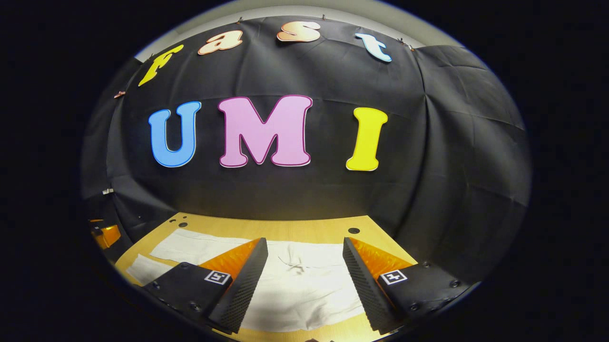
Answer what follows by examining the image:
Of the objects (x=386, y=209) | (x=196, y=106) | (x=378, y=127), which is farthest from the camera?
(x=386, y=209)

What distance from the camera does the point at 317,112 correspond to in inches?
21.46

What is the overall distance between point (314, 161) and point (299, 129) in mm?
160

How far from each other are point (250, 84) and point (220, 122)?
0.204 metres

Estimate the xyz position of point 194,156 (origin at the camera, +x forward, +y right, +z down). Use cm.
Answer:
(52.1, -47.2, -8.7)

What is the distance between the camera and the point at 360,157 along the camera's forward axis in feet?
2.128

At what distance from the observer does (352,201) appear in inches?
29.29

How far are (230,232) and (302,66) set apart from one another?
2.787 ft

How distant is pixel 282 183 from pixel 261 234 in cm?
27.3

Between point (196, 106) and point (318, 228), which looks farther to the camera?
point (318, 228)

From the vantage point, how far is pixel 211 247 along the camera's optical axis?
0.431 metres

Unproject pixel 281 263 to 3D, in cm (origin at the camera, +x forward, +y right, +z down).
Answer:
(41.3, -7.6, 32.7)

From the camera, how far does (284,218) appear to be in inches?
28.14

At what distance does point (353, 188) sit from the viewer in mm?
711

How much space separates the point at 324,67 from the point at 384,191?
0.753 metres

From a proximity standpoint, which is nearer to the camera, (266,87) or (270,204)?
(266,87)

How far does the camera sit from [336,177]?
0.670 metres

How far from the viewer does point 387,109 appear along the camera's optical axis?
585 mm

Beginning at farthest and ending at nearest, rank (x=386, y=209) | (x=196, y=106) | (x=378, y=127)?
(x=386, y=209) → (x=378, y=127) → (x=196, y=106)

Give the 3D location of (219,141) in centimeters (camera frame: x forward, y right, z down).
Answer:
(52.3, -34.1, -14.9)

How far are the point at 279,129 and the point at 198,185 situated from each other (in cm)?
46.6

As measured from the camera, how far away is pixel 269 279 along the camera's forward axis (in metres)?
0.331

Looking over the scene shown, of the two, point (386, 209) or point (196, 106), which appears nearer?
point (196, 106)
